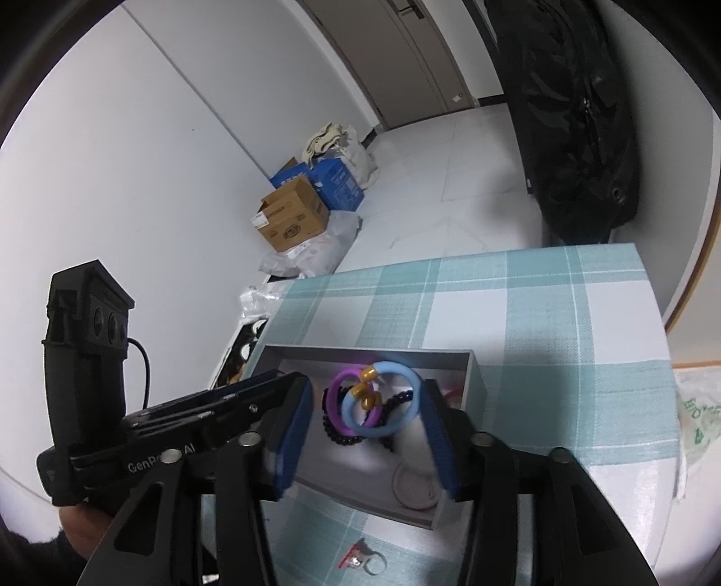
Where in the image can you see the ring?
(367, 561)

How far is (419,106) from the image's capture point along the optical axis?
1.834 meters

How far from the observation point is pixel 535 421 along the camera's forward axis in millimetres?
152

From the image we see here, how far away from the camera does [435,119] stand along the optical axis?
5.955ft

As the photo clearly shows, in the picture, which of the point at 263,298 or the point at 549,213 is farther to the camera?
the point at 263,298

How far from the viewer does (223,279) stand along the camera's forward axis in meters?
1.052

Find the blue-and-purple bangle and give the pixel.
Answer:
(383, 408)

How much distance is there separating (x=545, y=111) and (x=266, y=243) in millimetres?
1226

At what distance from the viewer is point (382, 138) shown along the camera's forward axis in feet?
6.640

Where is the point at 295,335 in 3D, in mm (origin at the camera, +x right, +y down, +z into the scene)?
(-86, 27, 328)

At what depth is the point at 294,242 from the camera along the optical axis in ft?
3.774

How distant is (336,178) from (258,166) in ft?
1.331

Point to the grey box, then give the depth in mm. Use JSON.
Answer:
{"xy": [476, 374], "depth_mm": 145}

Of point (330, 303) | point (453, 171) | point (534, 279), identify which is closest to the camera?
point (534, 279)

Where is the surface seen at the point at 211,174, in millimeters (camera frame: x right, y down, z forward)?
(-668, -598, 954)

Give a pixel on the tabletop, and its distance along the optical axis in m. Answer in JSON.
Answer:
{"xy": [541, 316], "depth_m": 0.192}

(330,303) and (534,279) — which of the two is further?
(330,303)

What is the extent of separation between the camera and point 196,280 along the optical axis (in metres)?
0.949

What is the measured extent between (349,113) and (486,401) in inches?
91.92

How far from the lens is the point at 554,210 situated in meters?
0.333

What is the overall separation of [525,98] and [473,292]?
0.875ft
